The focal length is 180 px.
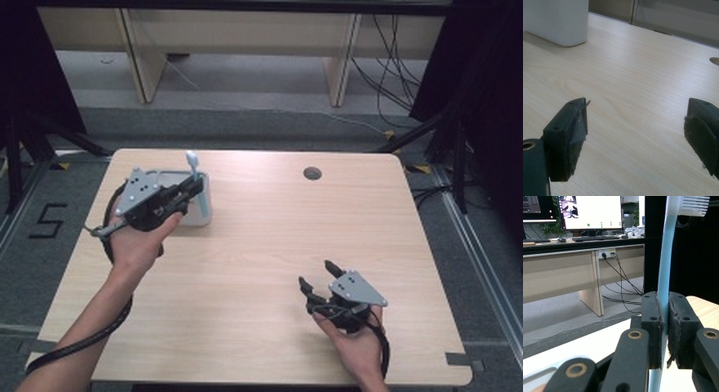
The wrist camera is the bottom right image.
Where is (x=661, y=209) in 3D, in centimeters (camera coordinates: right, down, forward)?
(30.2, -63.2, 129.1)

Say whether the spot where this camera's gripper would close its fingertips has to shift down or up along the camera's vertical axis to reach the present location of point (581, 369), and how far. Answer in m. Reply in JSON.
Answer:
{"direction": "down", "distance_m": 0.017}

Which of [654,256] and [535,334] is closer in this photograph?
[654,256]

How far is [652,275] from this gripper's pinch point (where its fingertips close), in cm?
146.7

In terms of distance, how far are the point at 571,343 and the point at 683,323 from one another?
427mm

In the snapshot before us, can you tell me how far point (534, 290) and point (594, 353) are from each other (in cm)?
124.8

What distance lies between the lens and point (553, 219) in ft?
5.86

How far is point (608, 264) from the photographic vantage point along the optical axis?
171.2 centimetres

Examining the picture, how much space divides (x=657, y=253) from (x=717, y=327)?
1.07 metres

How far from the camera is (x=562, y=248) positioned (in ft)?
3.38

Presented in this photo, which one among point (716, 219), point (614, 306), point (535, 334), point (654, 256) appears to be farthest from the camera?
point (614, 306)

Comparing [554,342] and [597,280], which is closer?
[554,342]

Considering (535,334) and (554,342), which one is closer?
(554,342)

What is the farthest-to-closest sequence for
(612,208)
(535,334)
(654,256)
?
(612,208) → (535,334) → (654,256)

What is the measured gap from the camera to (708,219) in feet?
3.61

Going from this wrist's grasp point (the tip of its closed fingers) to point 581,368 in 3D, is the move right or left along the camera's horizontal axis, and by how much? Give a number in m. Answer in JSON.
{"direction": "left", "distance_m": 0.039}

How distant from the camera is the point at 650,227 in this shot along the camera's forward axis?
132.8 centimetres

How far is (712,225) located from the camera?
3.556ft

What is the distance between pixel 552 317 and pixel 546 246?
1129 millimetres

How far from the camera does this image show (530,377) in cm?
22.8

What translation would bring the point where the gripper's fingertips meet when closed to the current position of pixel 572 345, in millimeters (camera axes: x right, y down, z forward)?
(-143, 117, 342)

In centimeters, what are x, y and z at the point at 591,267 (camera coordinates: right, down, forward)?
(-26.1, -23.9, 165.7)

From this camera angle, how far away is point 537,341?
158.1cm

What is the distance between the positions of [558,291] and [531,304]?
2.843ft

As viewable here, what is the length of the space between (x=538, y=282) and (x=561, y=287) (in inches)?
7.13

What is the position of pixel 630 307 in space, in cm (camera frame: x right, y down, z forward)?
(11.1, 15.1, 200.2)

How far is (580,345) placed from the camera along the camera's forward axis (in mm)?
447
